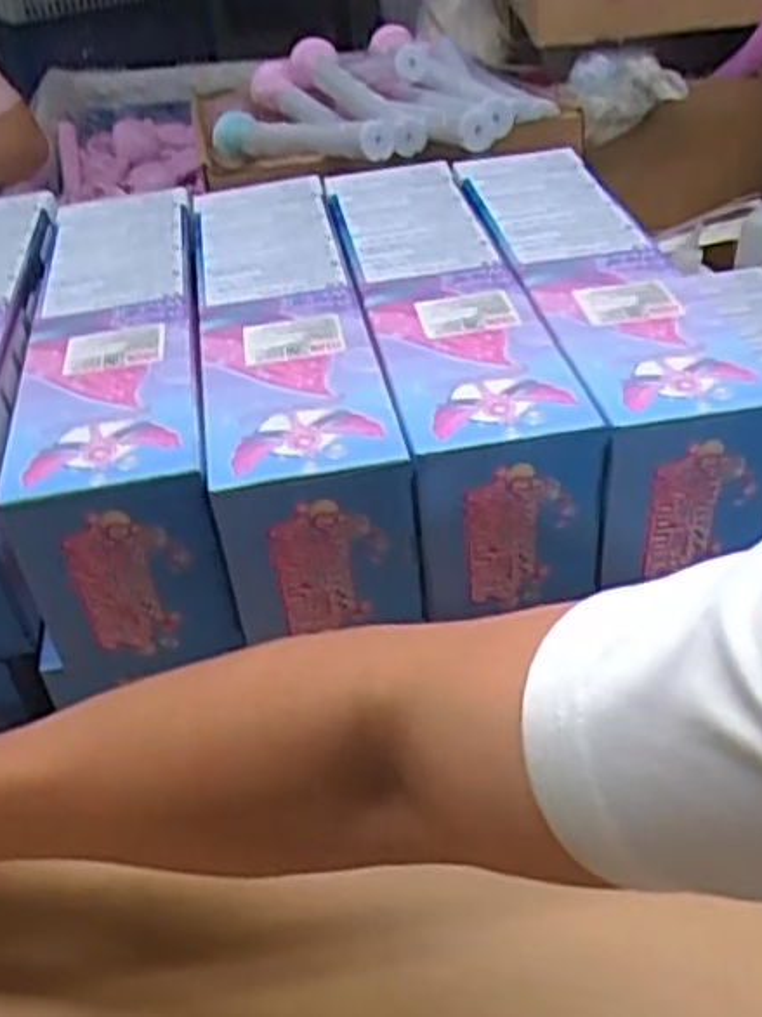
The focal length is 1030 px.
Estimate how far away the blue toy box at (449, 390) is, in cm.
58.8
